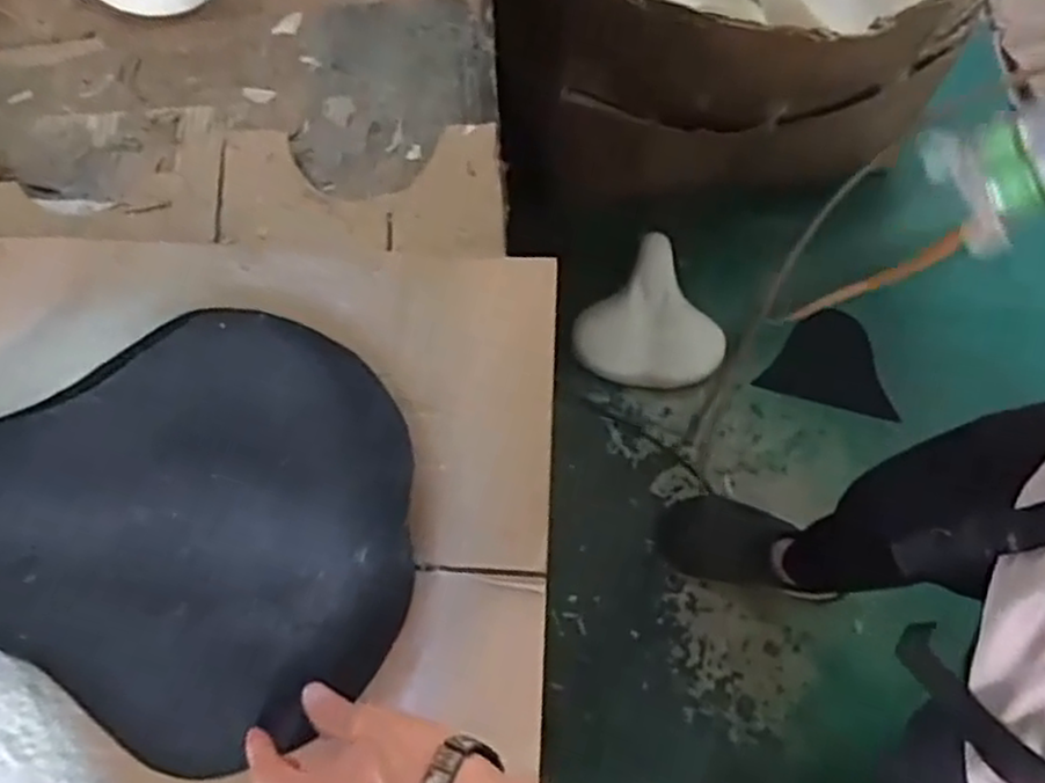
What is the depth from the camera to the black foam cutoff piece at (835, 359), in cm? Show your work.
Edges: (753, 380), (900, 419)
Real span across the view: about 24.7 cm
Apparent span = sqrt((900 - 753)^2 + (419 - 380)^2) = 152 px
Focal length: about 830 px
Distance = focal length * real span / apparent span = 830 * 24.7 / 152 = 134.9 cm
